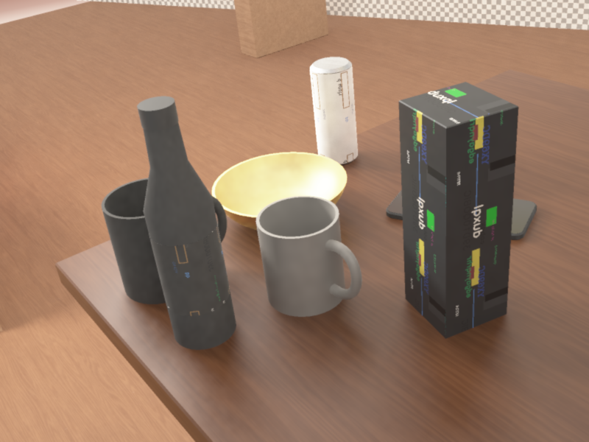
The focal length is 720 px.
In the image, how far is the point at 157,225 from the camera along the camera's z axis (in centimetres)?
59.8

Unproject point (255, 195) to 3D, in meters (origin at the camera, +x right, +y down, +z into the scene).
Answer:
(-0.048, -0.031, 0.887)

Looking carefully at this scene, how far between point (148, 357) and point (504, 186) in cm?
35.1

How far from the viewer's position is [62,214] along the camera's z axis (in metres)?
2.38

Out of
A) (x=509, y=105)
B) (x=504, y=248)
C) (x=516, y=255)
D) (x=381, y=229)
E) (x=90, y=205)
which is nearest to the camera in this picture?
(x=509, y=105)

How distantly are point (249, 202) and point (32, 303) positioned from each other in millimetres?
1289

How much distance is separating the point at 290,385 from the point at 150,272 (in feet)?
0.63

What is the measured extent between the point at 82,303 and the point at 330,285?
281 mm

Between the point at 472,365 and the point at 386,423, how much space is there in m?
0.10

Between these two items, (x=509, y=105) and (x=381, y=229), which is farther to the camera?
(x=381, y=229)

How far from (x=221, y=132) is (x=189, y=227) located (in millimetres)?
2252

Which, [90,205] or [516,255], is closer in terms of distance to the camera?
[516,255]

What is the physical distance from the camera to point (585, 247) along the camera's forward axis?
0.74 metres

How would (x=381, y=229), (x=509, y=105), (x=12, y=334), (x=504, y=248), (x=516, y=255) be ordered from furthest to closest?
(x=12, y=334)
(x=381, y=229)
(x=516, y=255)
(x=504, y=248)
(x=509, y=105)

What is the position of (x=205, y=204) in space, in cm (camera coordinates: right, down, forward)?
(-7.5, -1.4, 60.4)

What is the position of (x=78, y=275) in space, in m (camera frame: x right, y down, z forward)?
(-0.238, 0.061, 0.792)

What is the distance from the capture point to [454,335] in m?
0.64

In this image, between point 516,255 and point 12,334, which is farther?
point 12,334

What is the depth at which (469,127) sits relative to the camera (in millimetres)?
543

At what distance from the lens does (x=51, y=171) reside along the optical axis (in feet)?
8.78

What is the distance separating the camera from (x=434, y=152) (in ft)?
1.84

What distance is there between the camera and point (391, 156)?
0.96 meters

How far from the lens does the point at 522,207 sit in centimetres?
79.9
